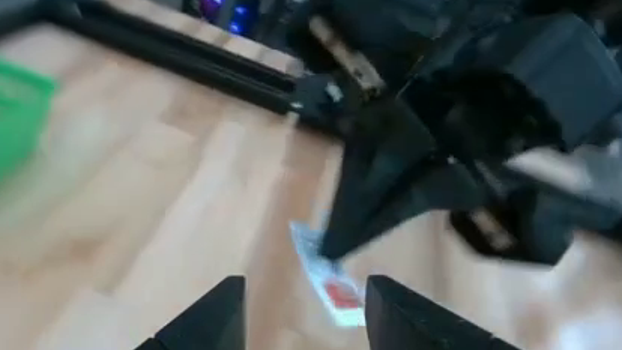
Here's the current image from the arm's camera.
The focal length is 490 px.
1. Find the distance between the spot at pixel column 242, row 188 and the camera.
43cm
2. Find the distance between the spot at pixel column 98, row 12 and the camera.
58cm
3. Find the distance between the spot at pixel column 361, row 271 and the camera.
39cm
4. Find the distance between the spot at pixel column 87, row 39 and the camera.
55cm
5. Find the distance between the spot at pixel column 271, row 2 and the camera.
262cm
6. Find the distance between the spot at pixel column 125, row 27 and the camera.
58cm
